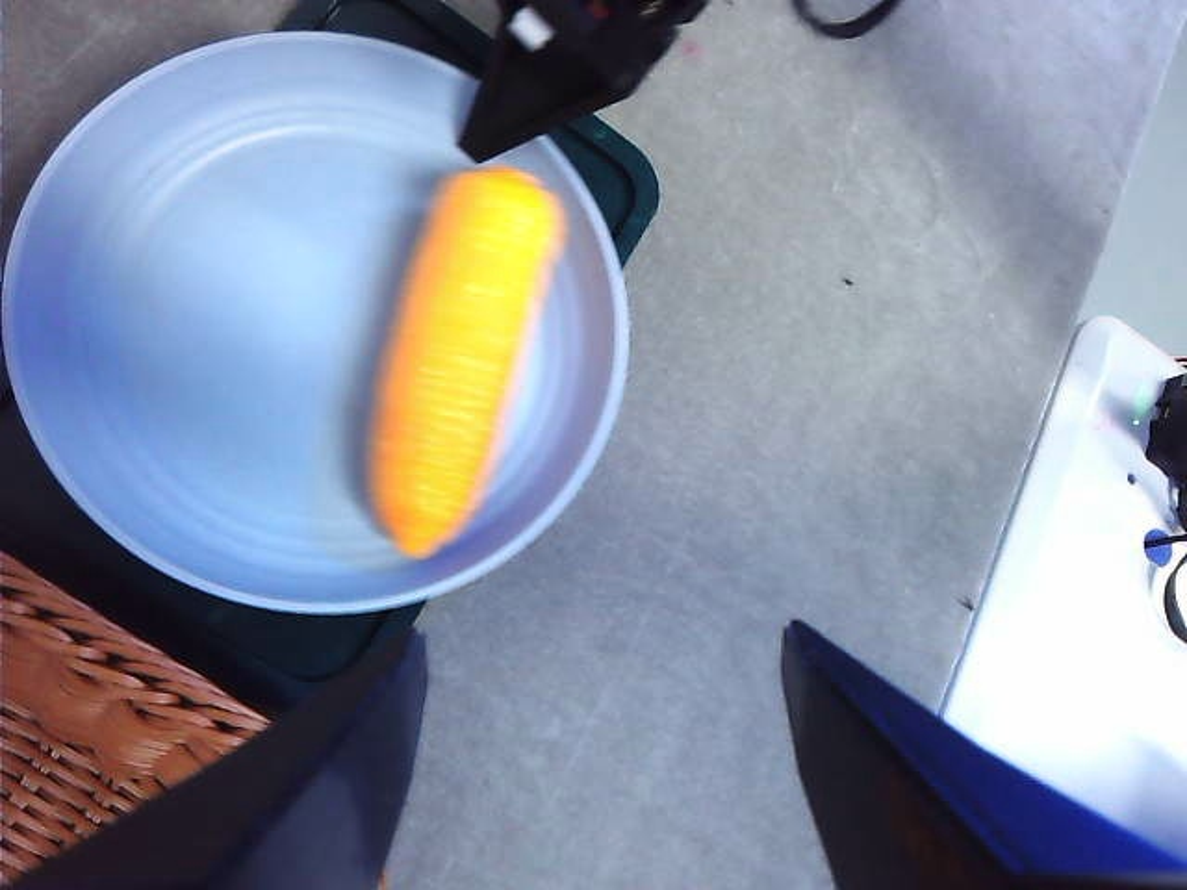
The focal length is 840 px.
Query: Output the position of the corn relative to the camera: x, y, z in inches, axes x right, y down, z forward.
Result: (-2.0, -1.3, 11.5)
